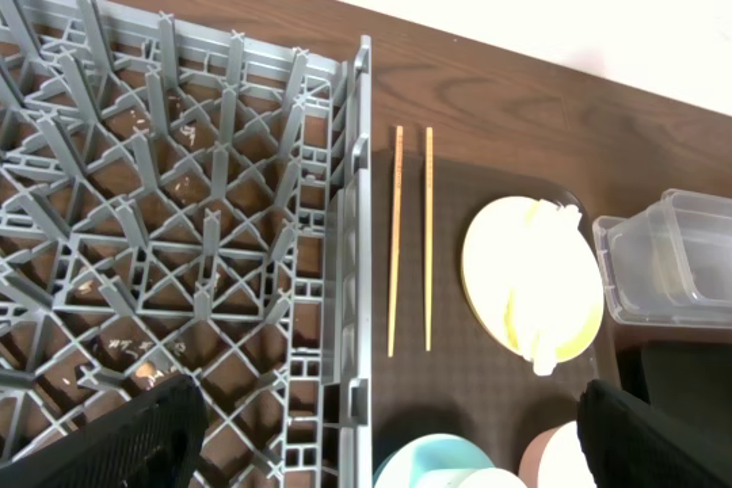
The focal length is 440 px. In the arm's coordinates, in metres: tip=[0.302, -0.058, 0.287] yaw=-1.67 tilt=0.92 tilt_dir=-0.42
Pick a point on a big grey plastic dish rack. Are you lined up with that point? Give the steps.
Big grey plastic dish rack: at (18, 160)
Where the gripper would land, going straight down: (247, 419)
Error right in the image ≈ -0.195 m
Error up in the image ≈ 0.181 m
Image right, in the arm's axes = (cos(yaw), sin(yaw)) = (cos(-1.67), sin(-1.67)) = (-0.099, -0.995)
Image up, in the arm's axes = (-sin(yaw), cos(yaw)) = (0.995, -0.099)
Move = error right × image right + error up × image up = -0.195 × (-0.099, -0.995) + 0.181 × (0.995, -0.099) = (0.199, 0.176) m
Goal = tip + move = (0.302, -0.058) + (0.199, 0.176) = (0.501, 0.118) m
Length of the move = √(0.199² + 0.176²) = 0.266 m
Lined up (within 0.02 m)? 0.266 ≥ 0.02, so no
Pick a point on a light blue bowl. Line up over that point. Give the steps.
Light blue bowl: at (439, 452)
Where the gripper would land, going straight down: (247, 419)
Error right in the image ≈ 0.146 m
Error up in the image ≈ -0.022 m
Image right, in the arm's axes = (cos(yaw), sin(yaw)) = (cos(-1.67), sin(-1.67)) = (-0.099, -0.995)
Image up, in the arm's axes = (-sin(yaw), cos(yaw)) = (0.995, -0.099)
Move = error right × image right + error up × image up = 0.146 × (-0.099, -0.995) + (-0.022) × (0.995, -0.099) = (-0.036, -0.143) m
Goal = tip + move = (0.302, -0.058) + (-0.036, -0.143) = (0.266, -0.201) m
Length of the move = √((-0.036)² + (-0.143)²) = 0.147 m
Lined up before moving (within 0.02 m)? 0.147 ≥ 0.02, so no
